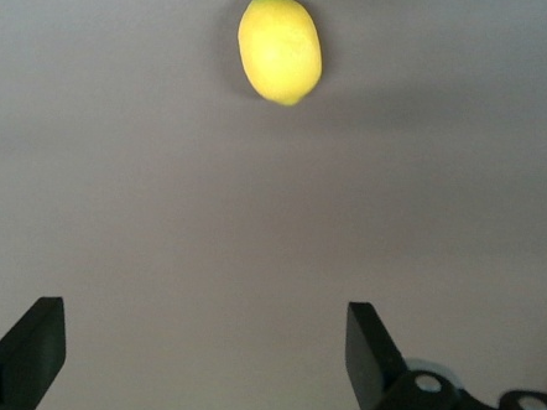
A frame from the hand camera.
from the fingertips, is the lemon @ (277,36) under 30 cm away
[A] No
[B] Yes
[B]
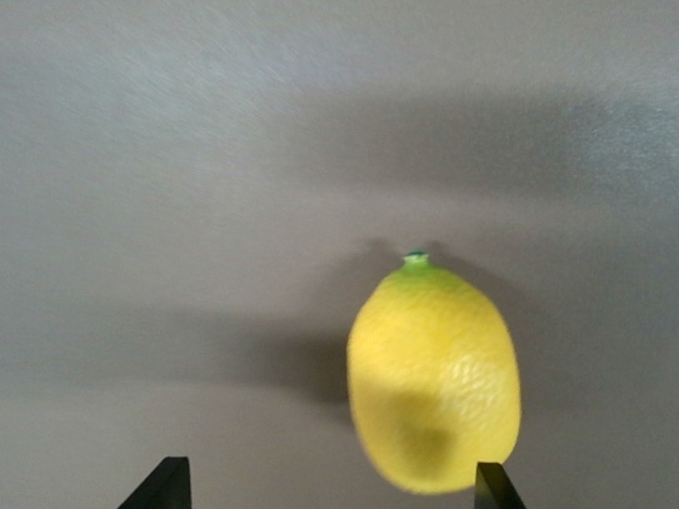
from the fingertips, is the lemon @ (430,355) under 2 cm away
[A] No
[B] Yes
[A]
